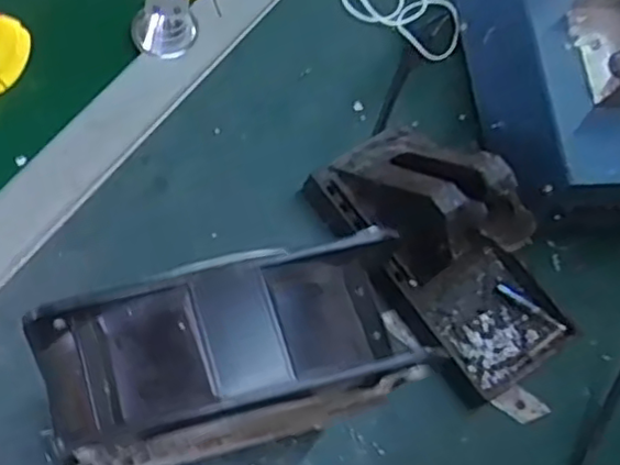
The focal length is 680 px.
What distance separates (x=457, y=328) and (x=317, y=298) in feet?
0.571

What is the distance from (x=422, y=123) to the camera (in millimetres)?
472

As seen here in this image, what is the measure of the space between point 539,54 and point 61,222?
279mm

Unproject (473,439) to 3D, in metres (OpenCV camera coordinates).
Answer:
(0.084, 0.115, 0.405)

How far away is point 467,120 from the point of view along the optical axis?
48.2cm

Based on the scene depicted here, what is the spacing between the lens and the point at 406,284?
412 mm

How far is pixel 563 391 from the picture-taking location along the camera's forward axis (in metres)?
0.431

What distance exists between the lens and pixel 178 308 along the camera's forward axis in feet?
0.783

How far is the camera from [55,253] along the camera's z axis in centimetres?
37.6

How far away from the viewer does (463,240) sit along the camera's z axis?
382 millimetres

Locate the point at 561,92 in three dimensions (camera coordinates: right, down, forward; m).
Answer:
(0.124, -0.071, 0.417)

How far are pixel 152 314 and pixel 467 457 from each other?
234mm

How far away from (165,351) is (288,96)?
26.2 centimetres

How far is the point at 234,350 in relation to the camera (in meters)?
0.237

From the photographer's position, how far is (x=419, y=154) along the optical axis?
1.353 ft

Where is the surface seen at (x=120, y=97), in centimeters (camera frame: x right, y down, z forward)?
(-12.3, -8.7, 43.3)

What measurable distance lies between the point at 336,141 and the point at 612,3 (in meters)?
0.156

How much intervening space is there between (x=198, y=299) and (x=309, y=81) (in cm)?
26.1
